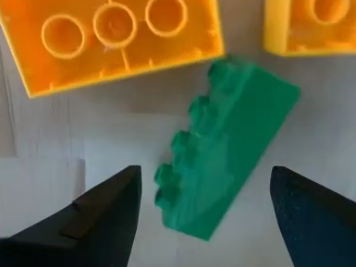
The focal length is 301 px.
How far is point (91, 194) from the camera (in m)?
0.08
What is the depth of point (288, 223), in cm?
9.4
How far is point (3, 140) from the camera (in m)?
0.12
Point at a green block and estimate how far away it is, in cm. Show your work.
Position in the image: (224, 149)
Edges: (174, 230), (262, 68)
Apparent size = √((262 − 174)² + (230 − 68)²) = 184 px
Real size ≈ 6.6 cm
Depth = focal length × real size ÷ apparent size = 301 × 6.6 ÷ 184 = 10.8 cm
